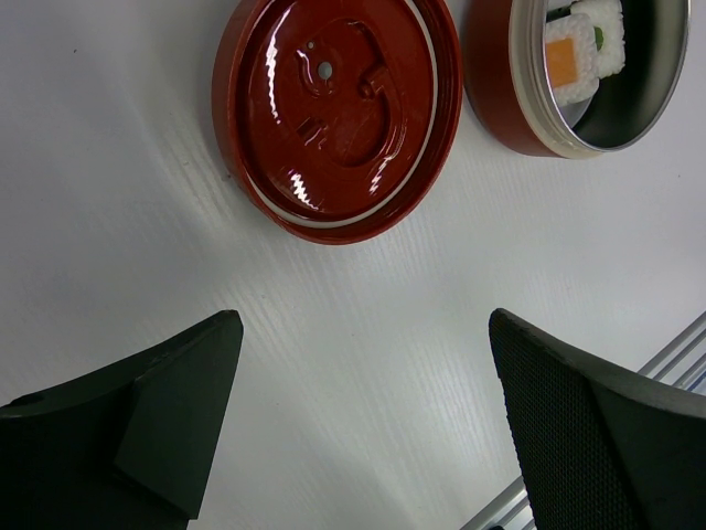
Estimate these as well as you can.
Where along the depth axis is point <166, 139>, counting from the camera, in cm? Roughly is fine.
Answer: 17cm
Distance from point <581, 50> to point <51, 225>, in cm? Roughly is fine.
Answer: 24cm
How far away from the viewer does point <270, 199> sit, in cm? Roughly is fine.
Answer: 18cm
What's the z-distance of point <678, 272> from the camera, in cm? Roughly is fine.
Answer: 38cm
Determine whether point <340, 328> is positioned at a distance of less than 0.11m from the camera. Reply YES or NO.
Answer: NO
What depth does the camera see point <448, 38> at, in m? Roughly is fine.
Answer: 0.19m
